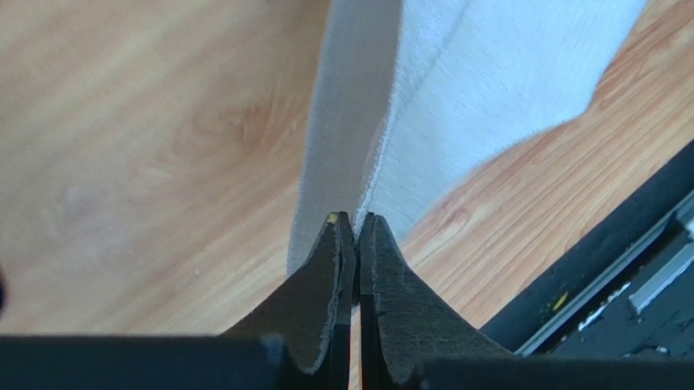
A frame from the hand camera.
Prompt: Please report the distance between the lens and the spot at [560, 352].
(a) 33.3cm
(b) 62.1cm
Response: a

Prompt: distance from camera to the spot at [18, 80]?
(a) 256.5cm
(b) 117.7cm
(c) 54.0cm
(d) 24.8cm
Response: d

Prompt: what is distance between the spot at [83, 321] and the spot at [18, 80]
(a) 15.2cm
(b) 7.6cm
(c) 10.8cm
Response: c

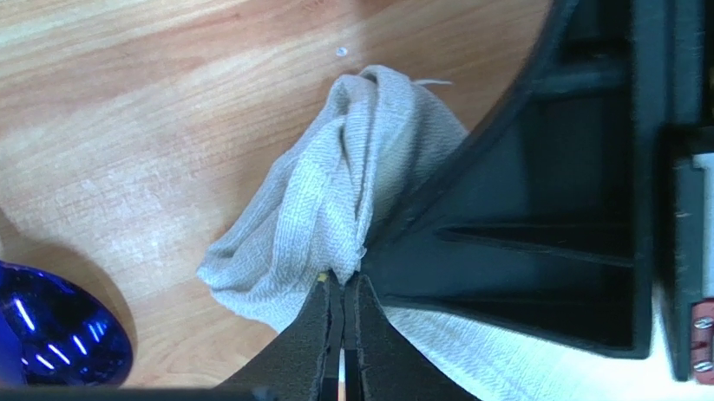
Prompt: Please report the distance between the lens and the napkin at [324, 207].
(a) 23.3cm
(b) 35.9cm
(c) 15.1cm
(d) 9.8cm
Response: c

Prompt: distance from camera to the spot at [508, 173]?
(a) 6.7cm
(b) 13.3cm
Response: b

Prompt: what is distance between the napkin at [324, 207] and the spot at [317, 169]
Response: 1.0cm

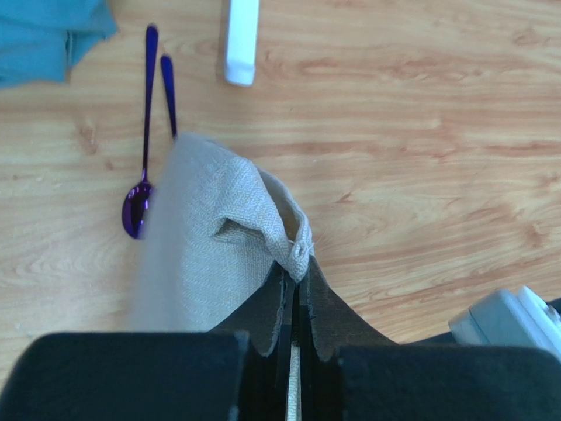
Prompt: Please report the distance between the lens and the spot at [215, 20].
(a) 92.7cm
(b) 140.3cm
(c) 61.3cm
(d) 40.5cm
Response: d

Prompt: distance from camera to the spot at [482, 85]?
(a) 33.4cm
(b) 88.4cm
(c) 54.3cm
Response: c

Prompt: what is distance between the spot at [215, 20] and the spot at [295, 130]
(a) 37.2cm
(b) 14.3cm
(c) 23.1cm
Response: b

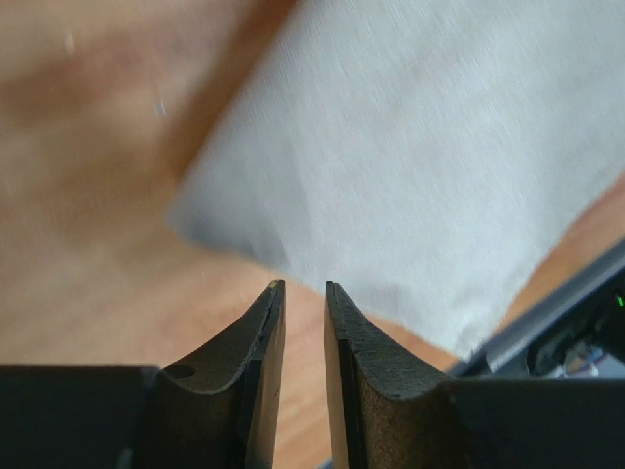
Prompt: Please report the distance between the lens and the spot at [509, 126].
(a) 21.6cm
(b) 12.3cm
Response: a

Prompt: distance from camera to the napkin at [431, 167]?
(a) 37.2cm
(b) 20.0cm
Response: b

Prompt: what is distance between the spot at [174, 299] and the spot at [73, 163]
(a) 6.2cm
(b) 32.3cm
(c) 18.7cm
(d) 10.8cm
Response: a

